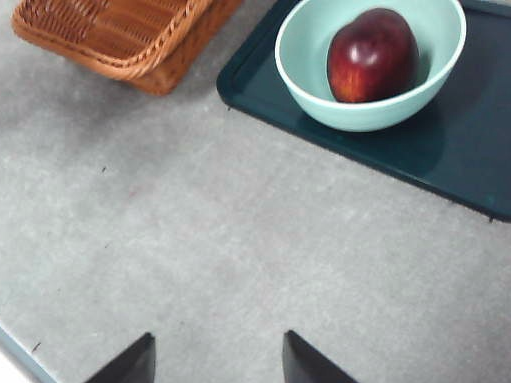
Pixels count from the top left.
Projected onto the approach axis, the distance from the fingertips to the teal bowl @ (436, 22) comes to 23.8 cm.
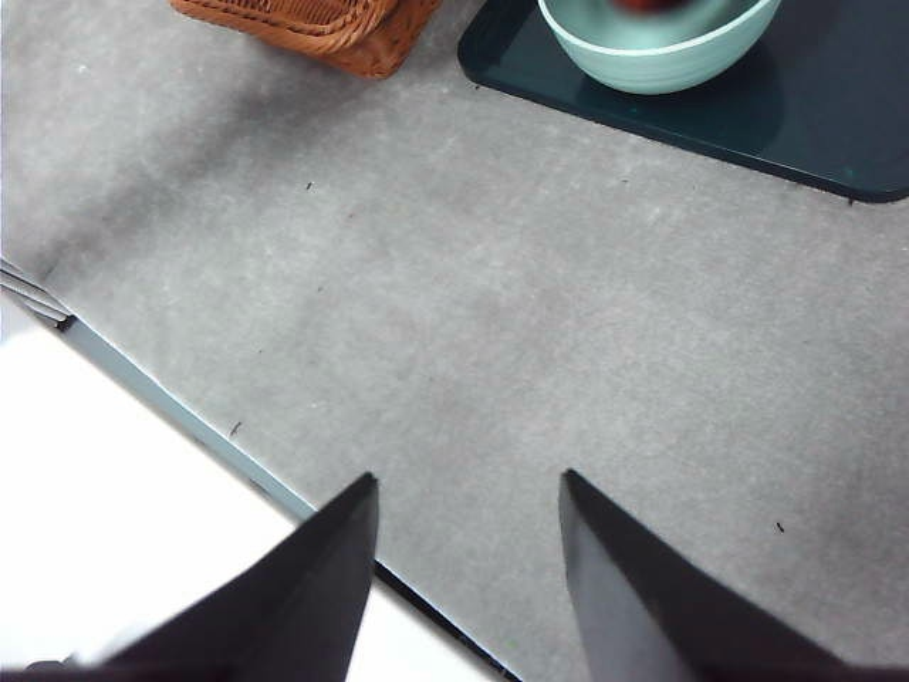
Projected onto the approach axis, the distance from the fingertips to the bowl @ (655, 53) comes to 20.2 cm.
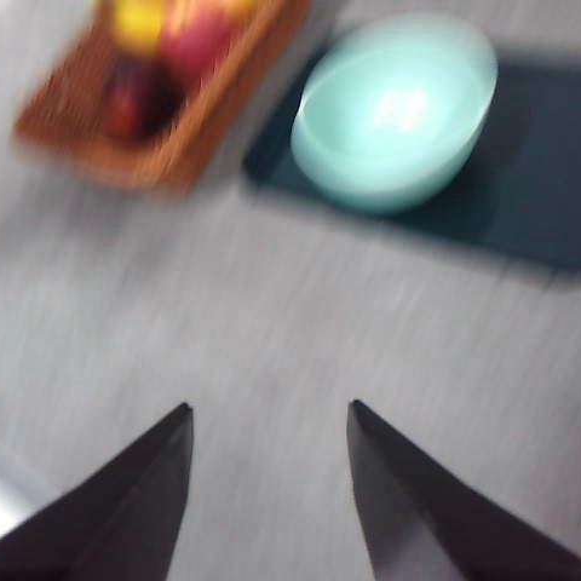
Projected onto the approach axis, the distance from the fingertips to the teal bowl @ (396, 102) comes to 31.7 cm.
